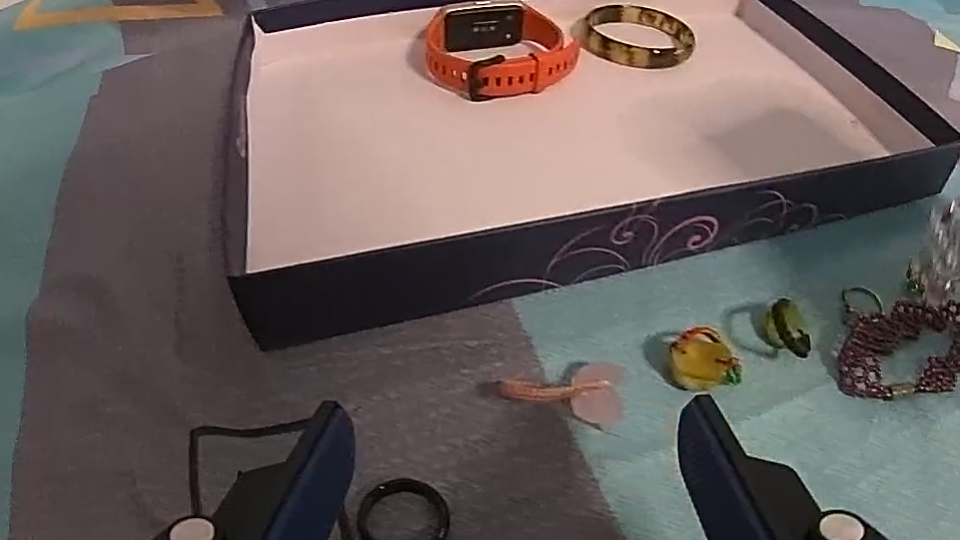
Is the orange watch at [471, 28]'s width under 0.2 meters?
yes
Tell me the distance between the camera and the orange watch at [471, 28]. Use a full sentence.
The orange watch at [471, 28] lies at roughly 0.290 meters from the camera.
